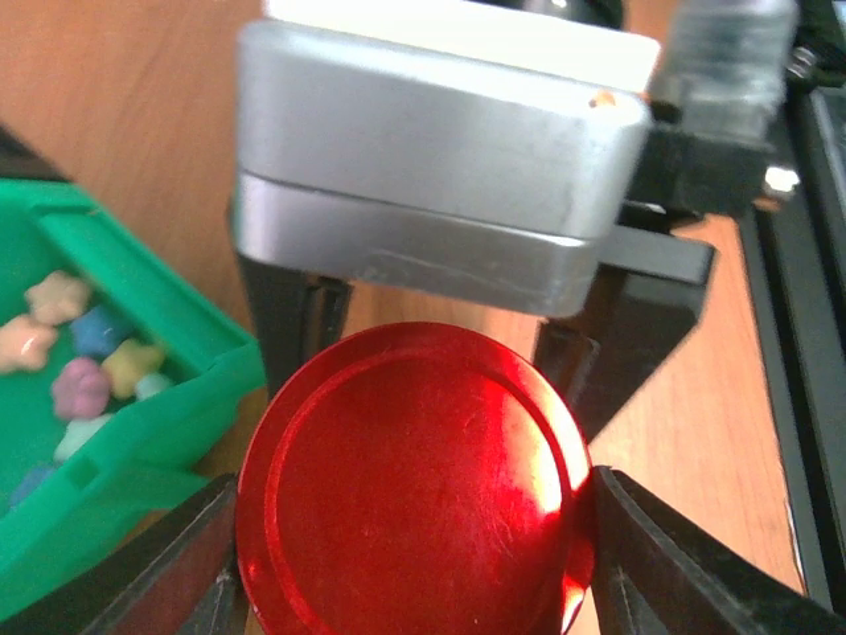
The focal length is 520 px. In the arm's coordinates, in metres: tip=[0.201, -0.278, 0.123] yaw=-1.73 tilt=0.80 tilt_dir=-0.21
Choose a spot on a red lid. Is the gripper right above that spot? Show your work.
Red lid: at (415, 499)
Going straight down, the gripper lands at: (422, 506)
Offset right in the picture ≈ -0.001 m
Offset up in the picture ≈ 0.001 m
Picture right, in the arm's axes = (cos(yaw), sin(yaw)) = (cos(-1.73), sin(-1.73)) = (-0.159, -0.987)
Picture up, in the arm's axes = (-sin(yaw), cos(yaw)) = (0.987, -0.159)
Move = offset right · picture right + offset up · picture up = -0.001 · (-0.159, -0.987) + 0.001 · (0.987, -0.159) = (0.001, 0.001) m
Goal = tip + move = (0.201, -0.278) + (0.001, 0.001) = (0.202, -0.277) m
Distance to move = √(0.001² + 0.001²) = 0.001 m
Lined up (within 0.02 m)? 0.001 < 0.02, so yes
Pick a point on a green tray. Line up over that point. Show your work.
Green tray: at (130, 472)
Going straight down, the gripper lands at: (422, 506)
Offset right in the picture ≈ -0.075 m
Offset up in the picture ≈ 0.009 m
Picture right, in the arm's axes = (cos(yaw), sin(yaw)) = (cos(-1.73), sin(-1.73)) = (-0.159, -0.987)
Picture up, in the arm's axes = (-sin(yaw), cos(yaw)) = (0.987, -0.159)
Move = offset right · picture right + offset up · picture up = -0.075 · (-0.159, -0.987) + 0.009 · (0.987, -0.159) = (0.021, 0.073) m
Goal = tip + move = (0.201, -0.278) + (0.021, 0.073) = (0.222, -0.205) m
Distance to move = √(0.021² + 0.073²) = 0.076 m
Lined up already (within 0.02 m)? 0.076 ≥ 0.02, so no
